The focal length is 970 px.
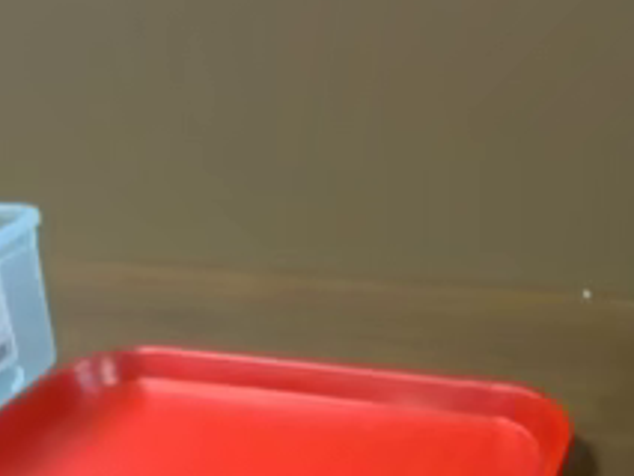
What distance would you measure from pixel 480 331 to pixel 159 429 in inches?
7.84

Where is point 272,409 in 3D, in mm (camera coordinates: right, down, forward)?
(-22, 93, 525)

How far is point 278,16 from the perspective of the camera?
2.129 feet

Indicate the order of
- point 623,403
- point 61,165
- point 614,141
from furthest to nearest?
point 61,165 > point 614,141 > point 623,403

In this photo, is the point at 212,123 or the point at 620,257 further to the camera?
the point at 212,123

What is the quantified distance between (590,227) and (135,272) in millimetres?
340

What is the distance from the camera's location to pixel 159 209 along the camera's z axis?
29.35 inches

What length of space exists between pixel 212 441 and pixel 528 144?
0.270 m

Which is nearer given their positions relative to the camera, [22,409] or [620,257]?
[22,409]

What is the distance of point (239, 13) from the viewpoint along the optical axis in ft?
2.167

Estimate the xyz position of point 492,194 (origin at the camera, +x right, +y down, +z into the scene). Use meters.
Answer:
(0.116, -0.028, 0.627)

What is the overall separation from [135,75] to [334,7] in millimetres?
163

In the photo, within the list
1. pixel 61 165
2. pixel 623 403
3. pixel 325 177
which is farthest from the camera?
pixel 61 165

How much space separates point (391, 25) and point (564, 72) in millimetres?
113

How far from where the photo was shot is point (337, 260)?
69.4cm

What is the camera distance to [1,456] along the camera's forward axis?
1.685 feet

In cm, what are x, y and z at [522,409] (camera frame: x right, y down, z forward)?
(10.5, 8.7, 47.7)

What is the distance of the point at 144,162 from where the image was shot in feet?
2.412

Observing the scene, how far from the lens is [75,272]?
2.496ft

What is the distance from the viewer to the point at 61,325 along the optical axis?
67.0cm

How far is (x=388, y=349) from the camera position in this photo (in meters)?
0.579

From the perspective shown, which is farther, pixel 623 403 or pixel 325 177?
pixel 325 177

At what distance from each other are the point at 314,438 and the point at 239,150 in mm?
268
